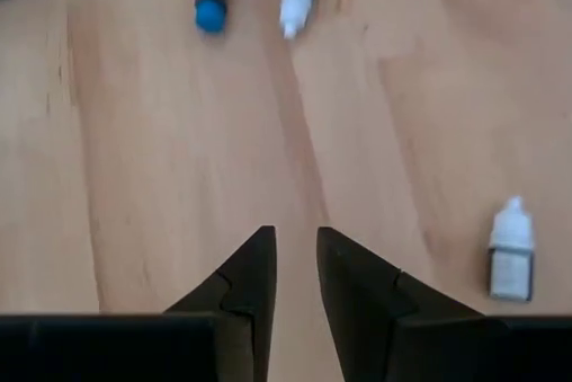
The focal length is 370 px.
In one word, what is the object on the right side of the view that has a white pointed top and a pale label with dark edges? Bottle
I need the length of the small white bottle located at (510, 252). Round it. about 5 cm
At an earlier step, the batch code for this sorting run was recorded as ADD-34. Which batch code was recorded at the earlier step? The recorded batch code was ADD-34.
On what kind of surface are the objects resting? The objects are resting on a light brown wooden surface.
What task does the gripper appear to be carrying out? The open gripper appears to be preparing to pick up one of the small items below it.
